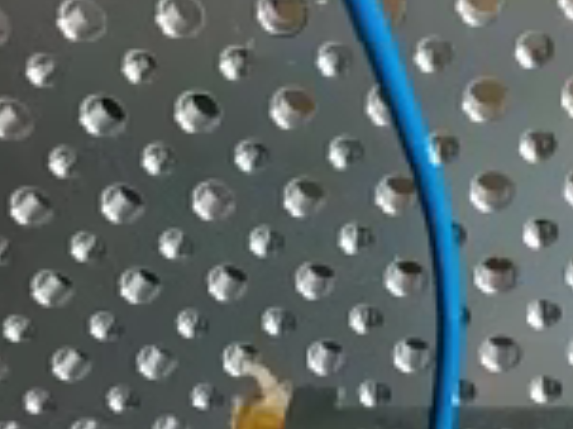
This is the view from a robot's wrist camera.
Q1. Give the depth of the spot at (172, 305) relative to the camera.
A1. 27cm

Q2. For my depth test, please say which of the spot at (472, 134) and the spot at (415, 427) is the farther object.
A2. the spot at (472, 134)

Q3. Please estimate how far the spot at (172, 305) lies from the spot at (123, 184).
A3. 3cm

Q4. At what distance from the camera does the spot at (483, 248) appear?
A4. 25cm

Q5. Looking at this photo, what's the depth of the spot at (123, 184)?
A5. 25cm

